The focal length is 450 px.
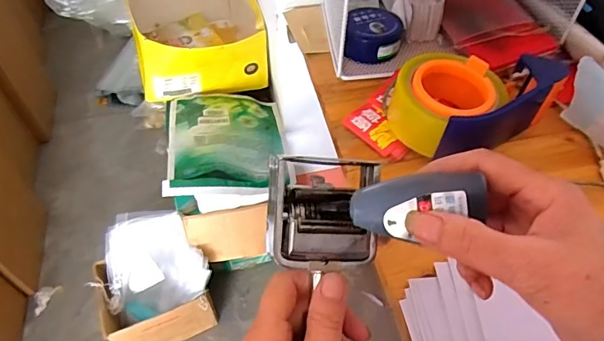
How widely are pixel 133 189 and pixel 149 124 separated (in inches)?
8.13

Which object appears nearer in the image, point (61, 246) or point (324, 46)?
point (324, 46)

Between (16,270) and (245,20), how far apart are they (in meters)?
0.70

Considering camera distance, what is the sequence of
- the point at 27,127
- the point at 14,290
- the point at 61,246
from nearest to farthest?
the point at 14,290 → the point at 61,246 → the point at 27,127

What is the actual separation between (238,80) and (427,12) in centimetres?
39.5

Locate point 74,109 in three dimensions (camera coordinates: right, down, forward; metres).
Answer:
(-0.639, -0.171, 1.256)

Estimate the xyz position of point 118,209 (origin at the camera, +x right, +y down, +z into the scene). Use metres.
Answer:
(-0.420, 0.090, 1.024)

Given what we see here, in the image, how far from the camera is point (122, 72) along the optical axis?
1.30m

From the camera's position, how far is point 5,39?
100.9cm

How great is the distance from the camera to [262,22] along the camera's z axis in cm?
78.2

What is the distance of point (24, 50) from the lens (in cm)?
109.4

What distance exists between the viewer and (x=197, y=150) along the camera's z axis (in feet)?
2.14

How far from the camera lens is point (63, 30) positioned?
1.52 metres

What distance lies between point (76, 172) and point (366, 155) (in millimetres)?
909

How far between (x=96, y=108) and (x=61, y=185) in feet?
0.96

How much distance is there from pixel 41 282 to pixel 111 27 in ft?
2.92

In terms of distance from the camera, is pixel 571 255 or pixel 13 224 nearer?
pixel 571 255

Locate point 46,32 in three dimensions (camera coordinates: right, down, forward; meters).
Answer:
(-0.850, -0.458, 1.490)

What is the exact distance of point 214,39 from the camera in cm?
95.8

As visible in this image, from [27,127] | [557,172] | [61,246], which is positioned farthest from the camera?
[27,127]

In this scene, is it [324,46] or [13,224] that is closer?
[324,46]

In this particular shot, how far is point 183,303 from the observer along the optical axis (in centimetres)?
75.7

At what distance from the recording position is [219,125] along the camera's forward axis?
2.336 feet
